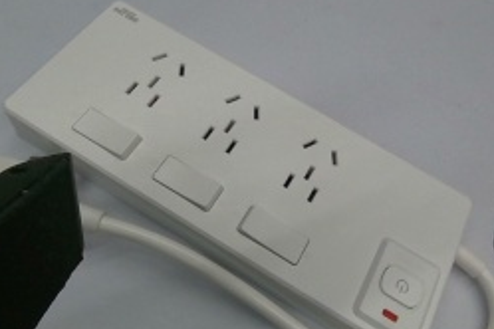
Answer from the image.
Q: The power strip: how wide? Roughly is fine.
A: ~9 centimeters
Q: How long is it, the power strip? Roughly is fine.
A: ~21 centimeters
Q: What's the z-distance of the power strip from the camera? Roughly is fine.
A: ~19 centimeters
